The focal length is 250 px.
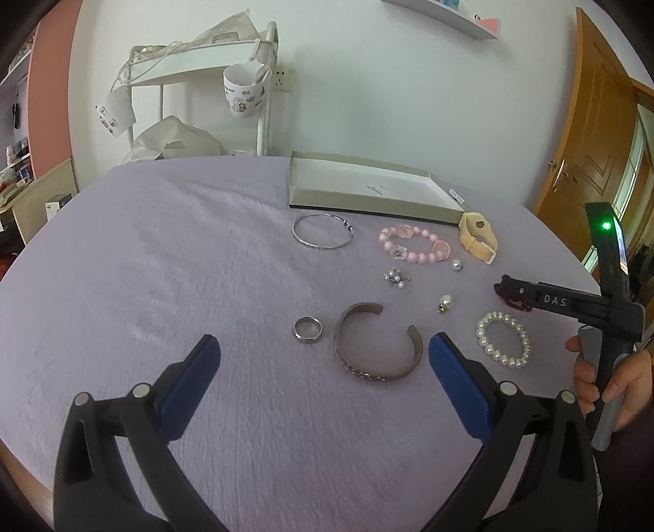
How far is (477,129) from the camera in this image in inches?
30.24

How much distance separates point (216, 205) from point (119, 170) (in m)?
0.345

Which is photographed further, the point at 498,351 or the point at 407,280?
the point at 407,280

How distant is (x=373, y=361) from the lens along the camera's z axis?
16.6cm

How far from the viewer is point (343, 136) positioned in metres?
0.785

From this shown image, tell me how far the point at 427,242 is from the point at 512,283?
12.2cm

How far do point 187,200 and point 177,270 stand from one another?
14.4cm

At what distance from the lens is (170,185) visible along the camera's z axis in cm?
33.0

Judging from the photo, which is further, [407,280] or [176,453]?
[407,280]

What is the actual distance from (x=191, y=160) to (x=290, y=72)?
47.5cm

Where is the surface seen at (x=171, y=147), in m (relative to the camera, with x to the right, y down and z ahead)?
(-0.348, -0.270, 0.441)

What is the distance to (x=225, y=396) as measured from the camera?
13.1 centimetres

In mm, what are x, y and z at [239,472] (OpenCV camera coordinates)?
(-47, 112, 96)

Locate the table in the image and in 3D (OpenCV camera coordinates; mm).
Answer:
(163, 253), at (-164, -14, 216)

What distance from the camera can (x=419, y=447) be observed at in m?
0.119

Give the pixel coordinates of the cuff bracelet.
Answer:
[377, 346]

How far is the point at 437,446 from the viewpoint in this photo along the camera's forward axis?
11.9 cm

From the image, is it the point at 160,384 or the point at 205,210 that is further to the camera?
the point at 205,210

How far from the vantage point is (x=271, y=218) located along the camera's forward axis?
0.940 ft
